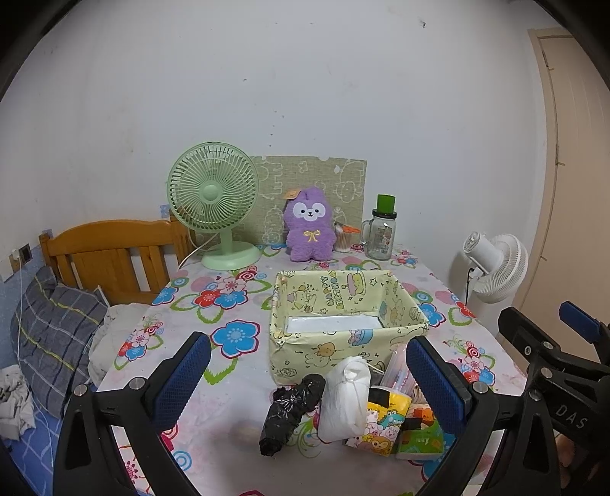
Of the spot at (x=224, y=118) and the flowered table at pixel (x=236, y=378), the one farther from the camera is the spot at (x=224, y=118).
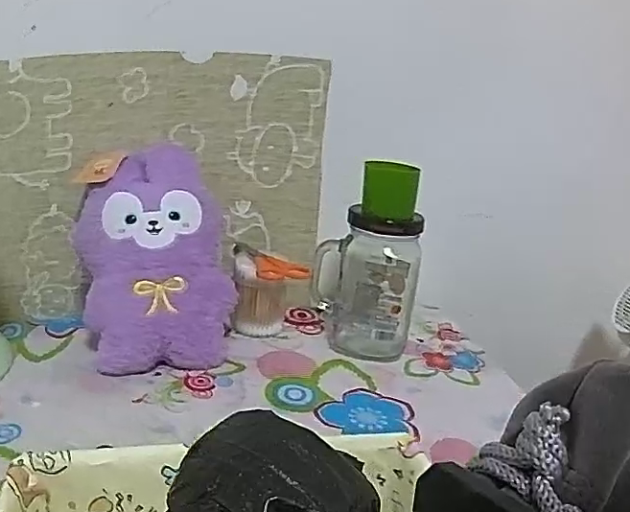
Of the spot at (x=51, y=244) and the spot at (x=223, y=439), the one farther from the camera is the spot at (x=51, y=244).
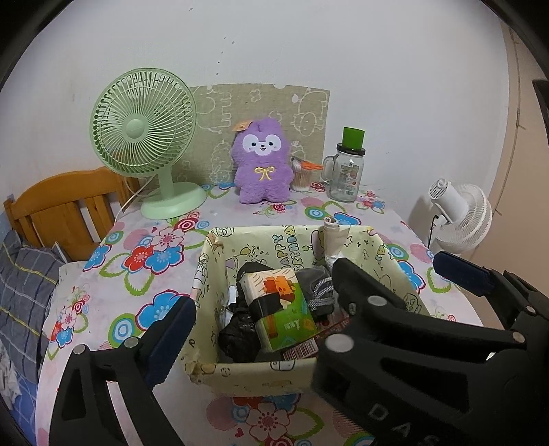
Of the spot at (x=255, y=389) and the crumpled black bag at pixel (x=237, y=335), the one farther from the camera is the crumpled black bag at pixel (x=237, y=335).
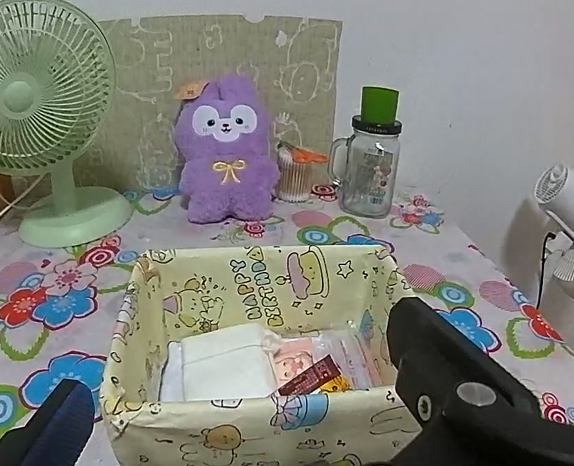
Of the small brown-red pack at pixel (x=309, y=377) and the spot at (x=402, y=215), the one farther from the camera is the spot at (x=402, y=215).
